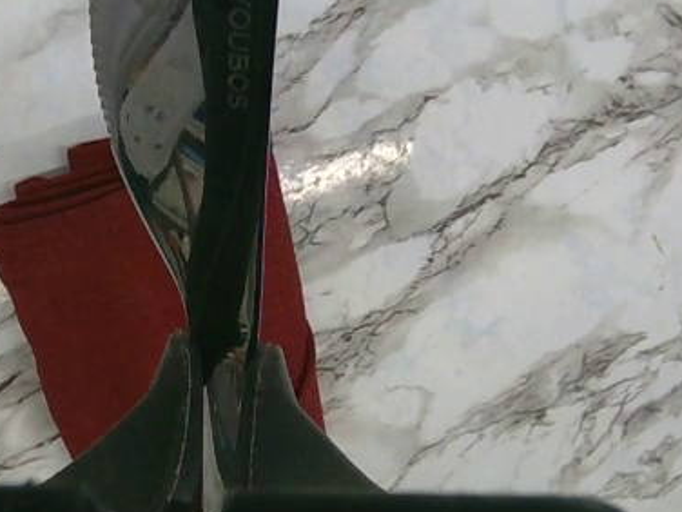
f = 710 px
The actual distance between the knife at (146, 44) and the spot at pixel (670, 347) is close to 13 in.
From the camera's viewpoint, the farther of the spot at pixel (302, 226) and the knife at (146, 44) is the spot at pixel (302, 226).
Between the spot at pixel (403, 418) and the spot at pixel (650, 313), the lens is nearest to the spot at pixel (403, 418).
